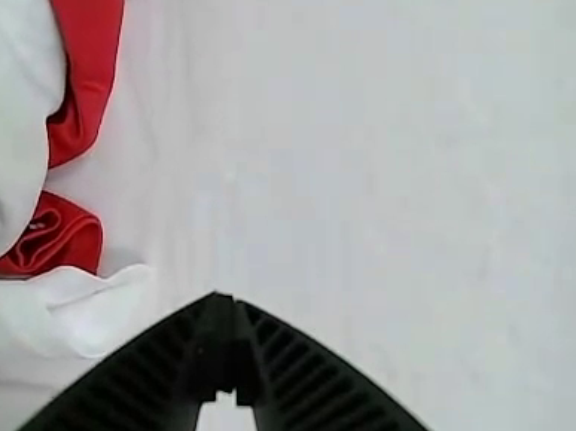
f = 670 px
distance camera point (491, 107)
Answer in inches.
10.1 inches
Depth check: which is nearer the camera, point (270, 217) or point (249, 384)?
point (249, 384)
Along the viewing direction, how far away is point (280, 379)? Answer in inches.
4.2 inches
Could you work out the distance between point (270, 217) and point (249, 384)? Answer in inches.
6.0 inches
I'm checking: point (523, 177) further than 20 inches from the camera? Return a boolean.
false
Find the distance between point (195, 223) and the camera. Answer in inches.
10.5 inches
